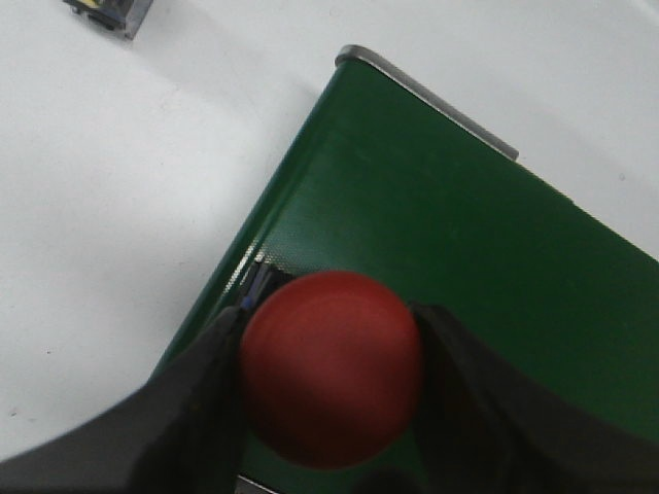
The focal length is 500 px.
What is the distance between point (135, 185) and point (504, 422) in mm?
204

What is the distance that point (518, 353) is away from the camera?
0.654 feet

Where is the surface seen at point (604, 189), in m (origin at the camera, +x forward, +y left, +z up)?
(0.298, -0.161, 0.020)

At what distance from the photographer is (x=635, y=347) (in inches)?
8.33

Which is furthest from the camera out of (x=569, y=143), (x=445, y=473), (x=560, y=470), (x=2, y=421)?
(x=569, y=143)

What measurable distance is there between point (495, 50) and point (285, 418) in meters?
0.252

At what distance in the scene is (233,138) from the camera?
0.813 feet

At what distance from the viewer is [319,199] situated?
7.28 inches

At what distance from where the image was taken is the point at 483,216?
20.0cm

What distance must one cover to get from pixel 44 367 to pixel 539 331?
0.209m

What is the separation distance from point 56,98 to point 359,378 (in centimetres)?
20.3

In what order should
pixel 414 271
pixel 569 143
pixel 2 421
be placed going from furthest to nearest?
pixel 569 143
pixel 2 421
pixel 414 271

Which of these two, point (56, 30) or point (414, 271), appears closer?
point (414, 271)

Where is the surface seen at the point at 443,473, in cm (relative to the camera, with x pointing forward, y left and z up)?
(9.9, -2.2, -4.9)

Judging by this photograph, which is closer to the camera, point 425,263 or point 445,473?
point 445,473

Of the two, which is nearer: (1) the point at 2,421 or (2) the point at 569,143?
(1) the point at 2,421

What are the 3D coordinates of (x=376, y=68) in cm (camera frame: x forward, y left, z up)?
(19.3, -1.7, 5.9)

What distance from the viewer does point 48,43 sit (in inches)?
9.10

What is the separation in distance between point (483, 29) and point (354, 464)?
0.837ft

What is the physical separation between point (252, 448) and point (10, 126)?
0.571 feet

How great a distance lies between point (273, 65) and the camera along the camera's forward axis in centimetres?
25.5

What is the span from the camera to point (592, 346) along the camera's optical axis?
8.15 inches

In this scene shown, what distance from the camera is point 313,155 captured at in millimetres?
186
